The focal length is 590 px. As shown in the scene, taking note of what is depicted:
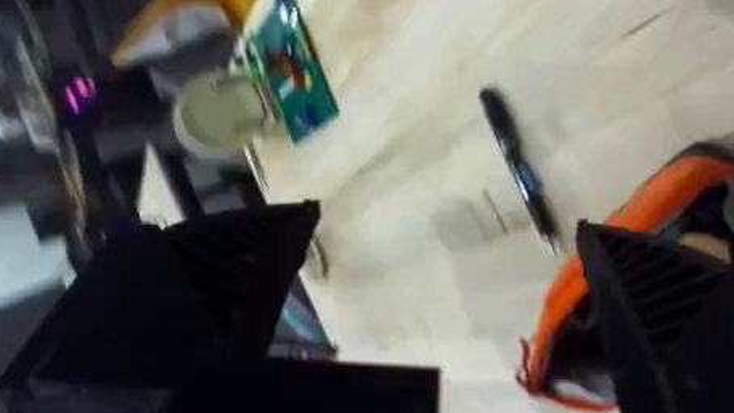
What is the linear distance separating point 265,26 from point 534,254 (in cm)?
45.0

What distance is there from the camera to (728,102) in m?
0.31

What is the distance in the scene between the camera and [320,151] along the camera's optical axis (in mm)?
776

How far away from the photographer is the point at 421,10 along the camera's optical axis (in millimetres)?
490

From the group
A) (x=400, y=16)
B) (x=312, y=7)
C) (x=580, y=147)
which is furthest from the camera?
(x=312, y=7)

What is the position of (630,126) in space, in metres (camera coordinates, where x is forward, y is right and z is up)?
(0.368, 0.173, 0.053)

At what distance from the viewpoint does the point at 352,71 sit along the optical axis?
624 millimetres

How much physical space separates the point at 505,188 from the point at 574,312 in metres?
0.17

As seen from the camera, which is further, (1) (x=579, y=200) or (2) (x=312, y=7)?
(2) (x=312, y=7)

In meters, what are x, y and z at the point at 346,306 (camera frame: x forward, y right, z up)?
(0.937, -0.031, -0.155)

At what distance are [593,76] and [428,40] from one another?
0.17m

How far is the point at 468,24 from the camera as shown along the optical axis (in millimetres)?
451

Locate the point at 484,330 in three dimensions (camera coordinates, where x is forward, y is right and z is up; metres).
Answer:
(0.632, 0.127, -0.134)

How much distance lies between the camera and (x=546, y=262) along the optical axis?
1.633 ft

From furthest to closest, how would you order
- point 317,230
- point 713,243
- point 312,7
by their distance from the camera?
point 317,230 → point 312,7 → point 713,243

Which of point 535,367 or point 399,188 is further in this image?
point 399,188

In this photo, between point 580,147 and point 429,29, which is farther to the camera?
point 429,29

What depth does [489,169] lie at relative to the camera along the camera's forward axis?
508mm

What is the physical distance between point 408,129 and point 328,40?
144 millimetres

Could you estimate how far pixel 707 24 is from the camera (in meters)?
0.30

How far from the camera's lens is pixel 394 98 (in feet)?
1.91

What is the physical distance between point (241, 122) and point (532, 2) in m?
0.56

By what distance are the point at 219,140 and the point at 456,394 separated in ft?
1.57
